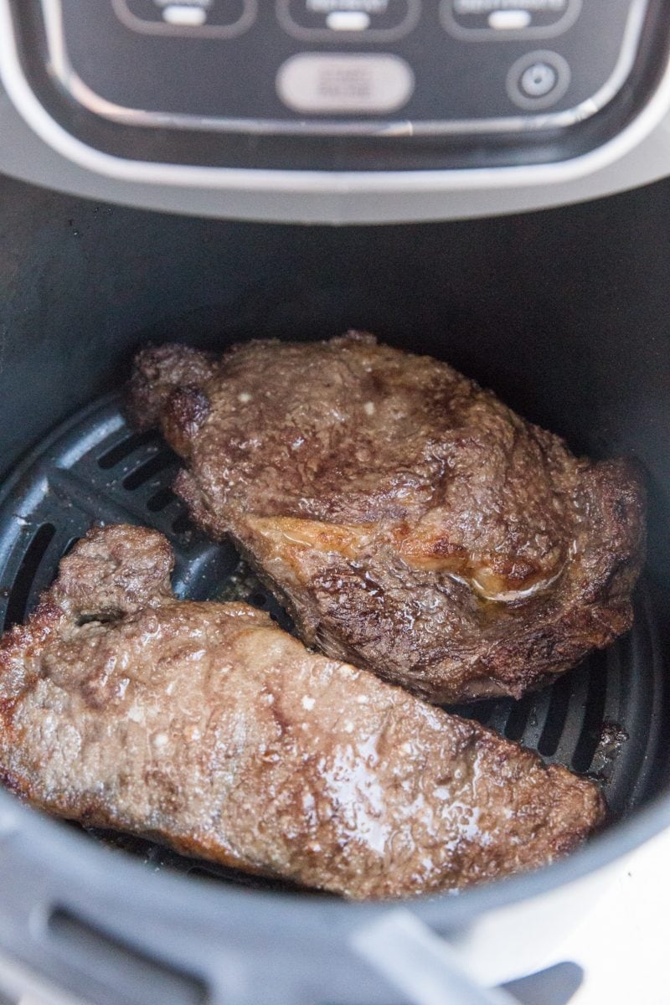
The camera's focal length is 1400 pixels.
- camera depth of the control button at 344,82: 299 millimetres
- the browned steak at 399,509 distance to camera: 437 millimetres
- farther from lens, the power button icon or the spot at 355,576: the spot at 355,576
